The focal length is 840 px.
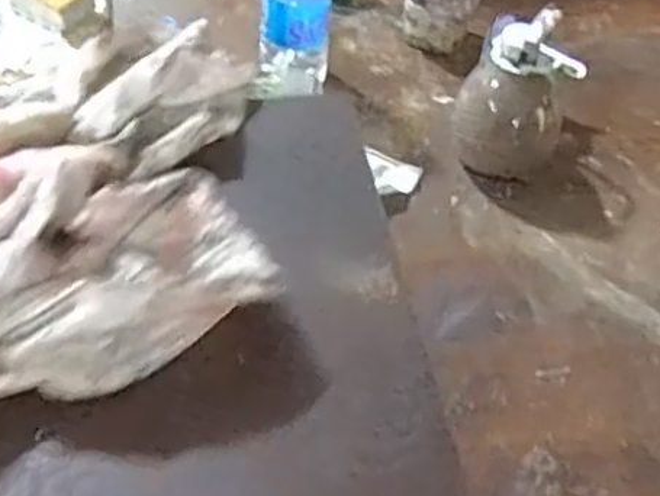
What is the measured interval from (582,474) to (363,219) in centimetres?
31.2

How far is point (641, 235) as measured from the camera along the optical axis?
723 millimetres

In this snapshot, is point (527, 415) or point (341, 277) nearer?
point (341, 277)

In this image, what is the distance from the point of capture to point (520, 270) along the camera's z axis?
690 millimetres

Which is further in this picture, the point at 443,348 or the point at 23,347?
the point at 443,348

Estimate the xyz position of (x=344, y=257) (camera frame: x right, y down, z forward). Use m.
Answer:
(0.006, 0.004, 0.360)

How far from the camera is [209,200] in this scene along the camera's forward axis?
0.361m

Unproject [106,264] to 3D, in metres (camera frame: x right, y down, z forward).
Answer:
(-0.087, 0.006, 0.325)

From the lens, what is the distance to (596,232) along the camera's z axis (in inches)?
28.41

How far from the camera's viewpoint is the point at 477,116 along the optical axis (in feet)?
2.319

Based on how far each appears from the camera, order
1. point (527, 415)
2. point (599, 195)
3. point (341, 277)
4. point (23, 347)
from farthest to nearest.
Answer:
point (599, 195) > point (527, 415) > point (341, 277) > point (23, 347)

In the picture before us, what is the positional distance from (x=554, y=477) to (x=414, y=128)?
34.3 centimetres

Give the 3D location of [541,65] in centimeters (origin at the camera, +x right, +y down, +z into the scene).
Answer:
(17.0, -14.6, 67.4)

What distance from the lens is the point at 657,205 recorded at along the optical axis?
0.745 m

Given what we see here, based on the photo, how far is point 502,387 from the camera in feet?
2.030

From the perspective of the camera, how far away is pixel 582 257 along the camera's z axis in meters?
0.704

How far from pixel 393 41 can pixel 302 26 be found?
0.139 m

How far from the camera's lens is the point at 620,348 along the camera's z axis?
64.6 centimetres

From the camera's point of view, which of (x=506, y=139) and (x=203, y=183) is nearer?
(x=203, y=183)

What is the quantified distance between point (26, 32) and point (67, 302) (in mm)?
458

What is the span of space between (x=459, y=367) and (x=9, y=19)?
1.487 ft

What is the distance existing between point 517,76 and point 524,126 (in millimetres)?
44

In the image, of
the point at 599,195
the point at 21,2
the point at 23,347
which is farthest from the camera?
the point at 599,195
